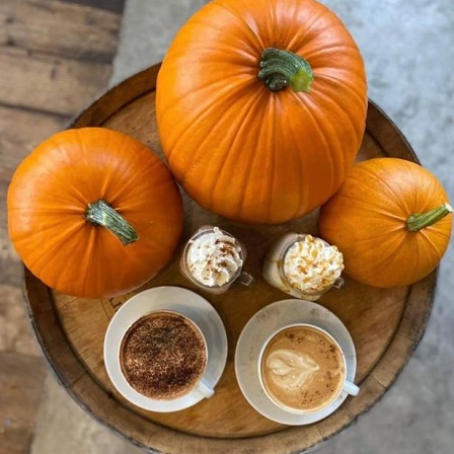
Q: please estimate depth for the medium orange pumpkin at (91, 203)
(Unit: m)
A: 1.009 meters
Q: How far is the whipped cream swirl at (214, 258) from where the picture was taken? (Unit: m)
A: 1.031 meters
Q: Depth to the white saucer at (262, 333), please. (Unit: m)
A: 1.149 meters
Q: Nearer to camera: pixel (272, 39), or pixel (90, 360)?
A: pixel (272, 39)
Q: Pixel (148, 263) is how far from the camera? (Unit: m)
A: 1.055 meters
